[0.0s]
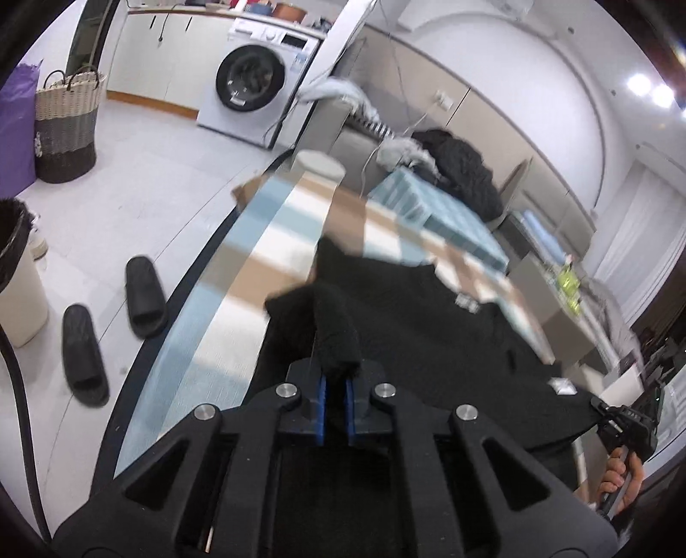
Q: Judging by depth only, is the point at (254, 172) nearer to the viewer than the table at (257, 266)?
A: no
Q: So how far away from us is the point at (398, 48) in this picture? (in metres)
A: About 1.62 meters from the camera.
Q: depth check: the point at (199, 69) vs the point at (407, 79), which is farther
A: My answer is the point at (407, 79).
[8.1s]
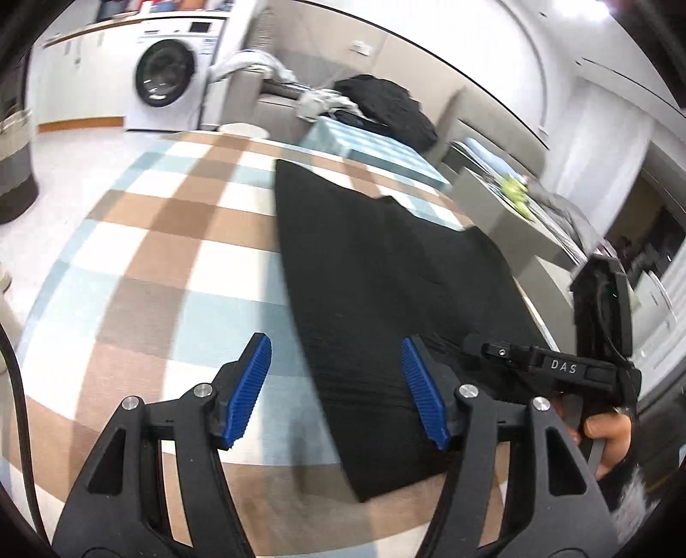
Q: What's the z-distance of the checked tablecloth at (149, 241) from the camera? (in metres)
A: Looks like 0.20 meters.
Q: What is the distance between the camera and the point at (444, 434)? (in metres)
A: 0.06 meters from the camera.
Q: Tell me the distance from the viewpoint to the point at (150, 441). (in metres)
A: Roughly 0.05 meters.
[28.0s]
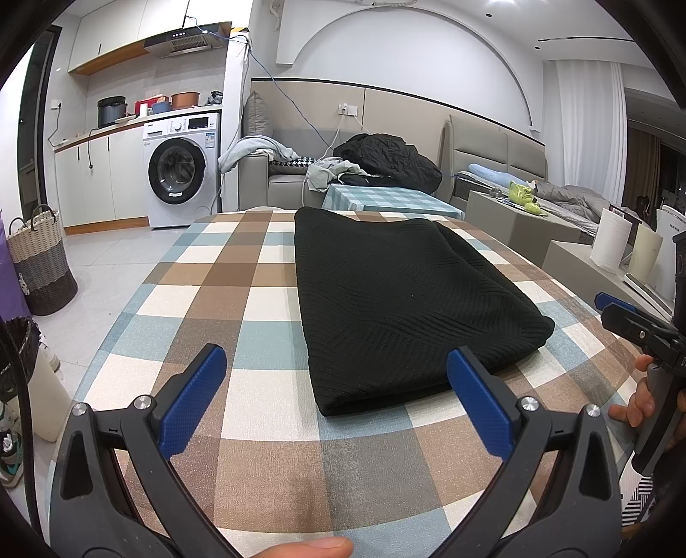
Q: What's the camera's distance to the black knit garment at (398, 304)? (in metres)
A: The depth is 0.27 meters.
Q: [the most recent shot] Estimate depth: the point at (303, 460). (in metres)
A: 0.13 meters from the camera.
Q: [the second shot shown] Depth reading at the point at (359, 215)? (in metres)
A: Depth: 0.36 meters.
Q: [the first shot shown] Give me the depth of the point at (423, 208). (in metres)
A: Maybe 1.04 meters.
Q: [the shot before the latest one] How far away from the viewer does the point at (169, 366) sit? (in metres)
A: The point at (169, 366) sits about 0.14 meters away.
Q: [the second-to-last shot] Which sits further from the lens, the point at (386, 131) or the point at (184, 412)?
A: Farther: the point at (386, 131)
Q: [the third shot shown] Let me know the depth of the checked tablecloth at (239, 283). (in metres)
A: Close to 0.30 meters.
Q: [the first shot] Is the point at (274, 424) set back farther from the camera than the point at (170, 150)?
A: no
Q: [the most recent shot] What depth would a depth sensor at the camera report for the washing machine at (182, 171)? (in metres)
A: Depth: 1.70 meters.
